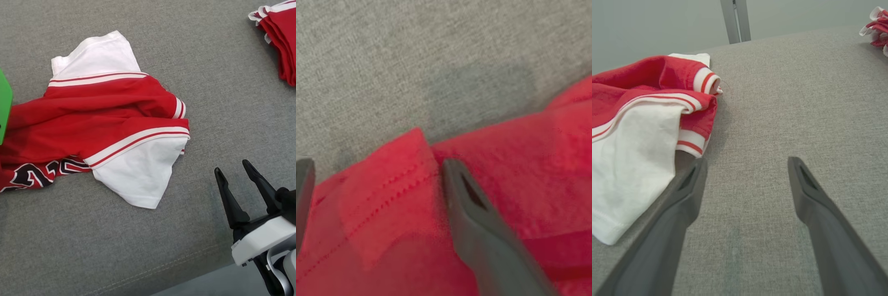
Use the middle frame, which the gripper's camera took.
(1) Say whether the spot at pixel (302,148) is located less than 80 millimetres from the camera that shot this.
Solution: no
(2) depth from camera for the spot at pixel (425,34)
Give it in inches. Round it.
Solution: It's roughly 5 inches from the lens.
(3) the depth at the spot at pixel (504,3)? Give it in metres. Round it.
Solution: About 0.12 metres from the camera.
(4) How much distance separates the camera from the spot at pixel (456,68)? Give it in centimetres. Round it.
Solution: Depth: 12 centimetres.
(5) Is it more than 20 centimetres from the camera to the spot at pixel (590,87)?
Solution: no
